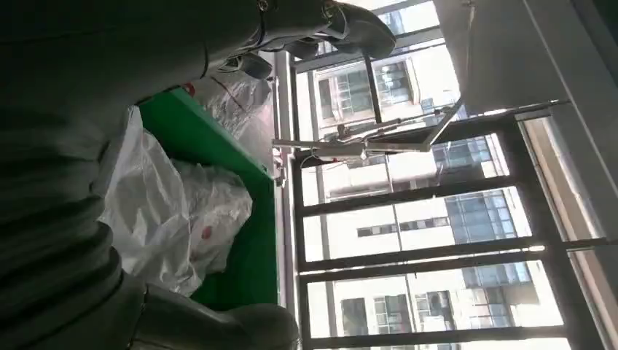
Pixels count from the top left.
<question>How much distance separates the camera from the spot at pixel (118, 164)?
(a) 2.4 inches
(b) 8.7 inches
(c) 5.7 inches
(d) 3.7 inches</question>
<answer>b</answer>
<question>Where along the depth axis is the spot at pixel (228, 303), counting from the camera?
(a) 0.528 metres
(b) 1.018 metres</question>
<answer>a</answer>
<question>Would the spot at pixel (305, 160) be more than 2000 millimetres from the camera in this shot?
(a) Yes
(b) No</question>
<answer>a</answer>
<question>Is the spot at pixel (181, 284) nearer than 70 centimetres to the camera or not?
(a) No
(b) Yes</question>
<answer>b</answer>
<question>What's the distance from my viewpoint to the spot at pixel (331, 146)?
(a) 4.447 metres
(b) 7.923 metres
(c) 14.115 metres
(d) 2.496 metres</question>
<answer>d</answer>
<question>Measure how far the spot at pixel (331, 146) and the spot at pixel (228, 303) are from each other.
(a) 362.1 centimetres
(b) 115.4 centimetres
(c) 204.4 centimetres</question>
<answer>c</answer>
